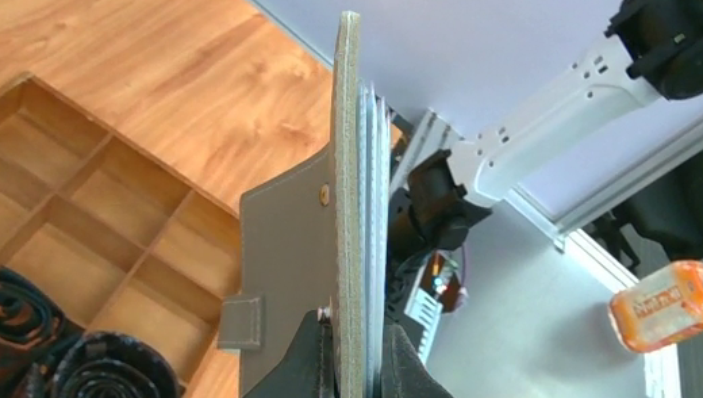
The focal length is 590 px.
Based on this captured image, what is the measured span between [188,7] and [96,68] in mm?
182

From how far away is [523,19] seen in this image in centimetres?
81.9

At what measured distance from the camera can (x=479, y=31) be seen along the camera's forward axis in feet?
2.791

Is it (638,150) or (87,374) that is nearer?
(87,374)

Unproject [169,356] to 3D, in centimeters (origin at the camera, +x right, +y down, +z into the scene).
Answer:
(-15.2, 13.2, 48.1)

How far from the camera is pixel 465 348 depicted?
69.0cm

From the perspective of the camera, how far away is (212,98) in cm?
68.9

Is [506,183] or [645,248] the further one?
[645,248]

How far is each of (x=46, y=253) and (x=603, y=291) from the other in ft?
2.703

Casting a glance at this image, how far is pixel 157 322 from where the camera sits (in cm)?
49.2

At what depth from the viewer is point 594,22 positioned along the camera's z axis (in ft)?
2.587

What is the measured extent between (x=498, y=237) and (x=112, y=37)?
22.28 inches

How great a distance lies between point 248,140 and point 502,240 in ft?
1.332

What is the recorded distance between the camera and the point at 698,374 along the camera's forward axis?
272.4cm

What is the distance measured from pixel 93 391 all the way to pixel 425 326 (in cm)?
37.9

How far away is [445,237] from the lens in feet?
2.018

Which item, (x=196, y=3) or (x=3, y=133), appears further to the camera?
(x=196, y=3)

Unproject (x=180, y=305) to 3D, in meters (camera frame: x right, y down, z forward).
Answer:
(-0.150, 0.094, 0.511)

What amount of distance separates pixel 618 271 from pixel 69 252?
0.879m

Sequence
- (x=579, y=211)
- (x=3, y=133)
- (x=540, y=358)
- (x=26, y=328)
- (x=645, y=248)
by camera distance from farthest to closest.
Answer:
(x=645, y=248)
(x=579, y=211)
(x=540, y=358)
(x=3, y=133)
(x=26, y=328)

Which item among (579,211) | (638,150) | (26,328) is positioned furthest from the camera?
(579,211)

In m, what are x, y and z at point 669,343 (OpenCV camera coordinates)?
(0.479, 0.216, 0.844)

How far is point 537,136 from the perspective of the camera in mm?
539
